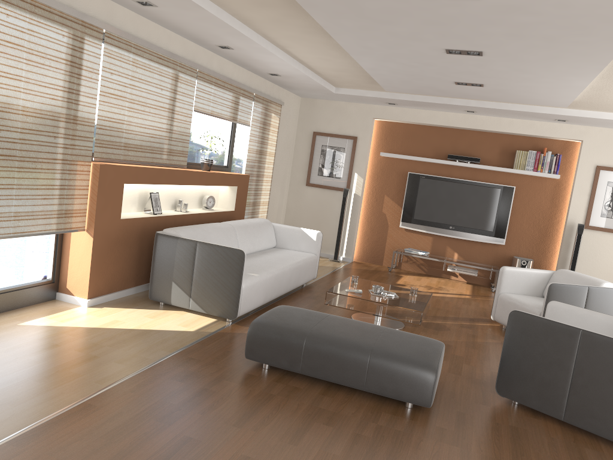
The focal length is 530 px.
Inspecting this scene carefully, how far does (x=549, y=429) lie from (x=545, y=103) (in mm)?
4031

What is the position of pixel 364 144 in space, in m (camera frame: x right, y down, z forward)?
(0.91, -1.34, 8.37)

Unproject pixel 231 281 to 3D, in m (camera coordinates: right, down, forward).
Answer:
(-0.63, 0.44, 4.47)

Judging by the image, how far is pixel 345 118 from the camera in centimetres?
844

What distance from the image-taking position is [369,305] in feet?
16.8

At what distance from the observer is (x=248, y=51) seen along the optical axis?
5.51 meters

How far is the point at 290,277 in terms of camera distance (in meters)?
5.60

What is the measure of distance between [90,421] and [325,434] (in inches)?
48.1

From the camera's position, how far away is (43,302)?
4.42 m

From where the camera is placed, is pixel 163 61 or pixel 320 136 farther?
pixel 320 136

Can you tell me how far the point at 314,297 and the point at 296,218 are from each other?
122 inches

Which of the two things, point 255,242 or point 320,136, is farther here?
point 320,136

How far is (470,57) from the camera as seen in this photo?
4.46 metres

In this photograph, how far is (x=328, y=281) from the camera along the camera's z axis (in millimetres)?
6829

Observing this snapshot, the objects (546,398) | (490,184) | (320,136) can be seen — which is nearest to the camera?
(546,398)

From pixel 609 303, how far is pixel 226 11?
4516 mm

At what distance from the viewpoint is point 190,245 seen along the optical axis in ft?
15.0

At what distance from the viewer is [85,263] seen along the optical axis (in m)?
4.44

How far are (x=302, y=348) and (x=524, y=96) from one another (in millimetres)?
4053

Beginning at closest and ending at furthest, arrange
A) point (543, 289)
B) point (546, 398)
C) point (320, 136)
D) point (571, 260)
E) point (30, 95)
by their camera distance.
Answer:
point (546, 398)
point (30, 95)
point (543, 289)
point (571, 260)
point (320, 136)

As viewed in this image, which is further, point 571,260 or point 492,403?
point 571,260

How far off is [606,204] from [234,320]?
5593 mm

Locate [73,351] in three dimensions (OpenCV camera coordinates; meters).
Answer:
(-1.54, 0.80, 3.51)
